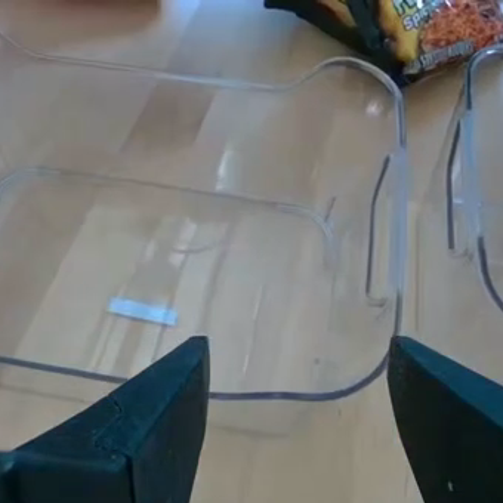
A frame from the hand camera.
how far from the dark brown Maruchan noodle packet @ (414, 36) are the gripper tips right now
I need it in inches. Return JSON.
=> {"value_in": 12.6}
